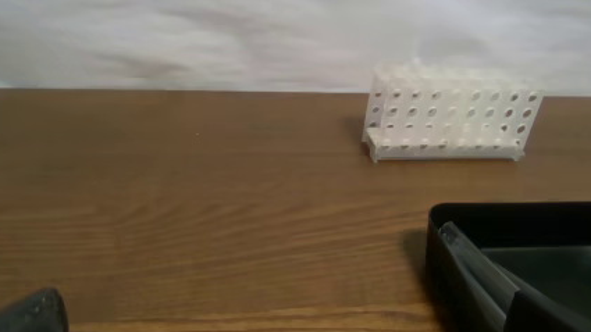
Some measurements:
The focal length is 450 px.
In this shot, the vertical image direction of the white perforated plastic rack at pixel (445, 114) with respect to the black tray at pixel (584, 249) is up.
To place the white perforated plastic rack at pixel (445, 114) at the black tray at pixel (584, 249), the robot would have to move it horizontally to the right in the image.
